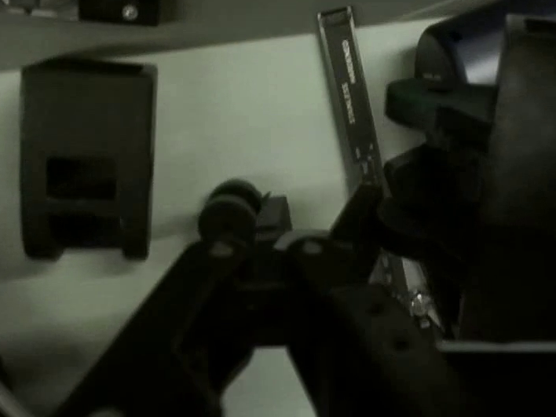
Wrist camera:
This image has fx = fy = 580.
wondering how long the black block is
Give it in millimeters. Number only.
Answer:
73
